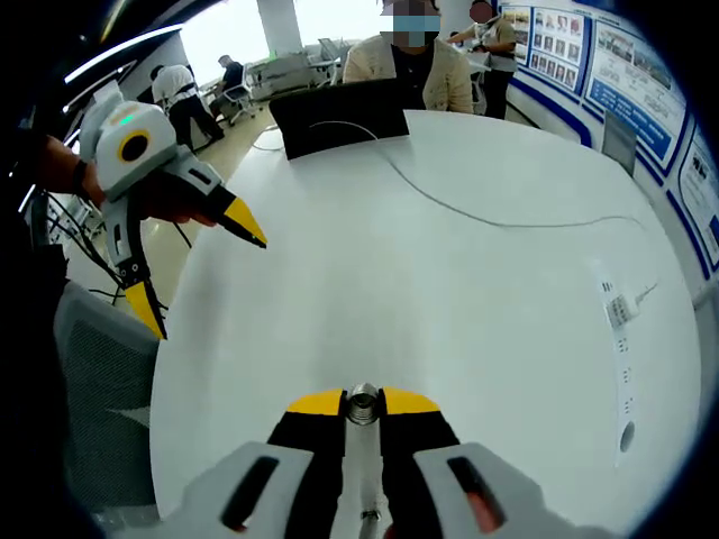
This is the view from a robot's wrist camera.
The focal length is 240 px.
Ranking pixel x=348, y=472 and pixel x=481, y=117 by depth, the farther comes out as pixel x=481, y=117.
Pixel x=258, y=362 is at a depth of 0.198m.
The distance between the lens and pixel x=336, y=181 is 0.319m.
Looking at pixel x=487, y=429 and pixel x=402, y=411, what sits nearer the lens is pixel x=402, y=411.
The direct distance between pixel x=402, y=411 and pixel x=487, y=429 works out to 0.138m.
The distance of pixel x=481, y=117 from pixel x=465, y=331 is about 0.544m.
